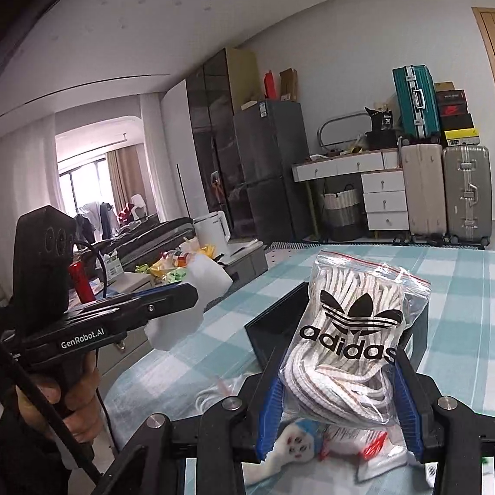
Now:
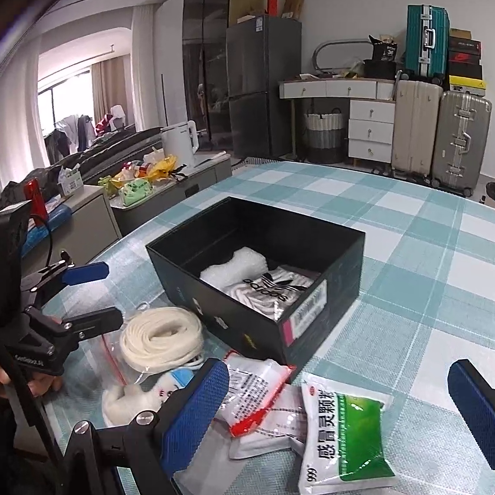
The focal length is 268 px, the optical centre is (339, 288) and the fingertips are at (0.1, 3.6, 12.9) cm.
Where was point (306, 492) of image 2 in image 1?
[432, 482]
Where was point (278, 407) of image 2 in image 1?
[389, 437]
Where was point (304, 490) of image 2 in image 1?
[430, 483]
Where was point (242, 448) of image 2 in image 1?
[370, 469]
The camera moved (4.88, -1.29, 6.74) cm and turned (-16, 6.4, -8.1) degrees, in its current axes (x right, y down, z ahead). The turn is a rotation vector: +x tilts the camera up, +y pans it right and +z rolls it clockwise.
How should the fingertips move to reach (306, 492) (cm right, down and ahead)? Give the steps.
In image 1: (432, 482)
Lens distortion: too large to triangulate
Depth ≈ 11.3 cm
Right of the camera ≈ -1.8 cm
Down from the camera ≈ 11.1 cm
Offset = (right, down, depth) - fingertips = (-1.8, 11.1, 11.3) - (0.1, 3.6, 12.9) = (-1.9, 7.5, -1.6) cm
Would closing now pinch that exact spot? no
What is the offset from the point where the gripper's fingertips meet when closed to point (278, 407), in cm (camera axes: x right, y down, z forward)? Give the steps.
In image 1: (389, 437)
Lens distortion: too large to triangulate
Depth ≈ 16.7 cm
Right of the camera ≈ -4.2 cm
Down from the camera ≈ 8.2 cm
Offset = (right, down, depth) - fingertips = (-4.2, 8.2, 16.7) - (0.1, 3.6, 12.9) = (-4.3, 4.6, 3.8) cm
Would closing now pinch that exact spot? no
